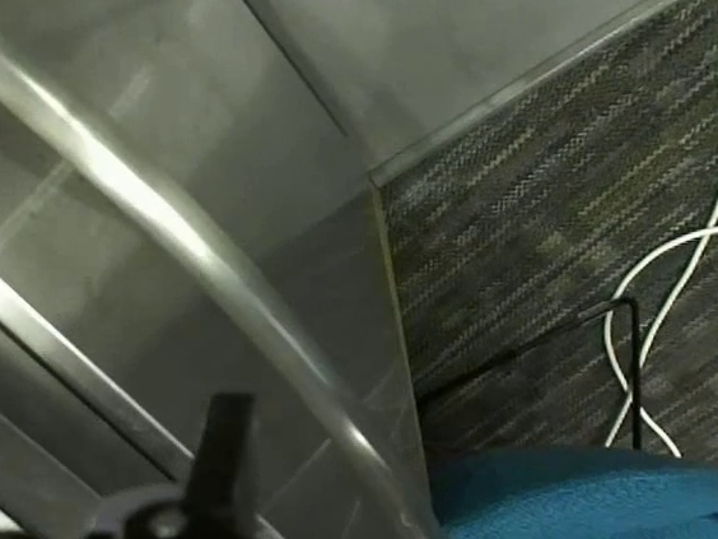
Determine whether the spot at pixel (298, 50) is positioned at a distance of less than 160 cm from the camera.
Yes.
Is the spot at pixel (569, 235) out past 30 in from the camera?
Yes.
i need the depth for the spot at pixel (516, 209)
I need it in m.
1.33 m from the camera.
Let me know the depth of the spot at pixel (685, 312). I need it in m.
The camera is 1.46 m from the spot at pixel (685, 312).
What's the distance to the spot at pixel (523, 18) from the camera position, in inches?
Around 47 in.
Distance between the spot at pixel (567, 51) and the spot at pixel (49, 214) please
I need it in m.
About 0.95 m.
